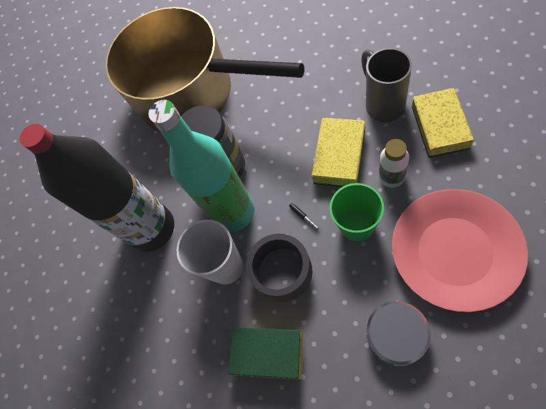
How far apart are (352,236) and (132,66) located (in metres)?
0.540

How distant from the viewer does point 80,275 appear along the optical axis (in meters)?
0.777

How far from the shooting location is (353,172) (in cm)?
72.3

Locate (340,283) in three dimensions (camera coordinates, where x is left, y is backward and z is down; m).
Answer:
(-0.104, -0.692, 0.120)

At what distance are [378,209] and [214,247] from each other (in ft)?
0.857

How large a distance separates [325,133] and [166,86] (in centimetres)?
35.1

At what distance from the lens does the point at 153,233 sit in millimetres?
725

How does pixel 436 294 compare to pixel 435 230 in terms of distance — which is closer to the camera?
pixel 436 294

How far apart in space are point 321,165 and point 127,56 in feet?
1.417

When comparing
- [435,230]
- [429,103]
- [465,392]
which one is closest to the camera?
[465,392]

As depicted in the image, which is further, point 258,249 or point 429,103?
point 429,103

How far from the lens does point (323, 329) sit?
671 millimetres

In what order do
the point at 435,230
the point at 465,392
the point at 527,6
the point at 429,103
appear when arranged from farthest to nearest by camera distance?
1. the point at 527,6
2. the point at 429,103
3. the point at 435,230
4. the point at 465,392

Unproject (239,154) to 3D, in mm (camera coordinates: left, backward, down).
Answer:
(55, -740, -82)

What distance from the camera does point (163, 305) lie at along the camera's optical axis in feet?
2.395

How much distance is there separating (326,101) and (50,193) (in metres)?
0.486

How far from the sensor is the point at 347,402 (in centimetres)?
62.8

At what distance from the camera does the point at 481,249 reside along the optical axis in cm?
67.0

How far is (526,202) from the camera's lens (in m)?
0.688

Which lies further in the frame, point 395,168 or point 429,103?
point 429,103

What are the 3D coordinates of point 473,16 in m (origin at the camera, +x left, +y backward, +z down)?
(-0.370, -0.835, -0.347)

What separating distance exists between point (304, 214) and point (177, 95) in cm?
28.9

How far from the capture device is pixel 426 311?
65.4 cm
